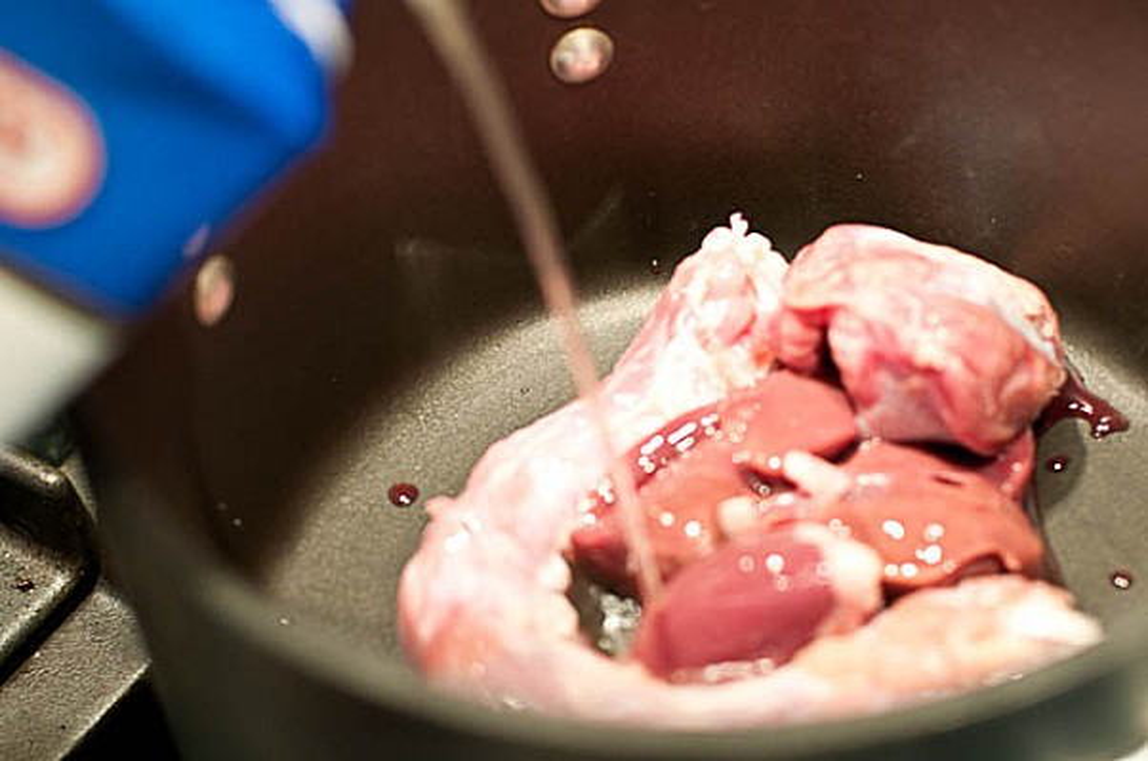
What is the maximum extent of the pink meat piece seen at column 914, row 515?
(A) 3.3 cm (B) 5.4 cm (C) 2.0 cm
(B)
